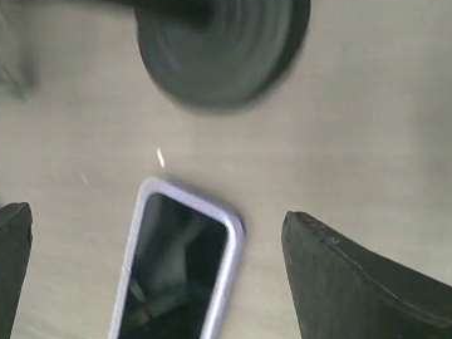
gripper lateral delta to the phone @ 185,237: right by 16 mm
camera range to the phone @ 185,237: 312 mm
